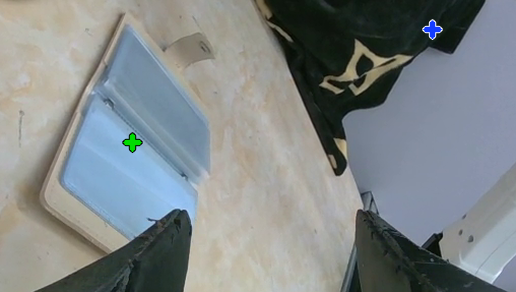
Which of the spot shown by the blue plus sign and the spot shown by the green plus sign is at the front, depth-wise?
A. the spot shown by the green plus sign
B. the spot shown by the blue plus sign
A
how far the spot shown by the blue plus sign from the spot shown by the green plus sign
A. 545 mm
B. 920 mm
A
